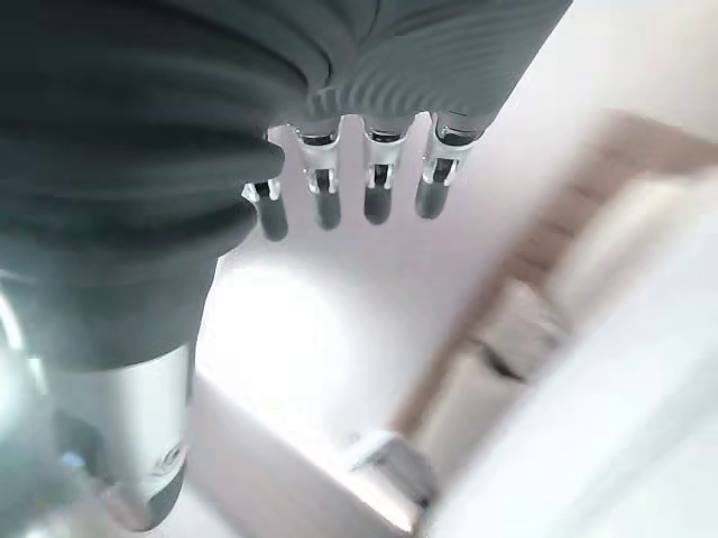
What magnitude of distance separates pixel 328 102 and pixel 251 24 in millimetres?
52

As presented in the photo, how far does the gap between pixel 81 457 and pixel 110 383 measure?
16 millimetres

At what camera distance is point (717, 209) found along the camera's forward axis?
791 mm

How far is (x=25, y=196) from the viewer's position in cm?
4.5

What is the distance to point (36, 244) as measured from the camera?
48mm

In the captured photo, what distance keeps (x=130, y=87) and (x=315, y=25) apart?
0.033 m

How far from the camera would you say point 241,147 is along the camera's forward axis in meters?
0.067

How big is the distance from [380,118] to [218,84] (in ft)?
0.237

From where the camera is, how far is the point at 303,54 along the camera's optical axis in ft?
0.211

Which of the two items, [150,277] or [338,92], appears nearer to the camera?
[150,277]

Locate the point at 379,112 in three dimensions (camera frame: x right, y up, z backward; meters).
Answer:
(0.011, 0.052, -0.106)

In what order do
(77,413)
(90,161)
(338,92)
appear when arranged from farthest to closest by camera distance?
(338,92), (77,413), (90,161)

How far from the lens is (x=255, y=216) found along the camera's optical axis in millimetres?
78

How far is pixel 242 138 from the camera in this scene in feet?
0.216

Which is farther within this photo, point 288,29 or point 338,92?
point 338,92

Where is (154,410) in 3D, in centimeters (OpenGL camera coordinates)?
(-4.2, -2.8, -8.0)

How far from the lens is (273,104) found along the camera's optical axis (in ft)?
0.222

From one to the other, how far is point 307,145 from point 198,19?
0.265ft

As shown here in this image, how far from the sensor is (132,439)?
0.265 ft

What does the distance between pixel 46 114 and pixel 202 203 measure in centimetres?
2.7

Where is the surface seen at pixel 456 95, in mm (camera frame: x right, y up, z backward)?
(30, 51, -95)

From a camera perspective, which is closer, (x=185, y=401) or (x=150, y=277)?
(x=150, y=277)

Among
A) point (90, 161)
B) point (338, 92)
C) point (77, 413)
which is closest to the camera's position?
point (90, 161)
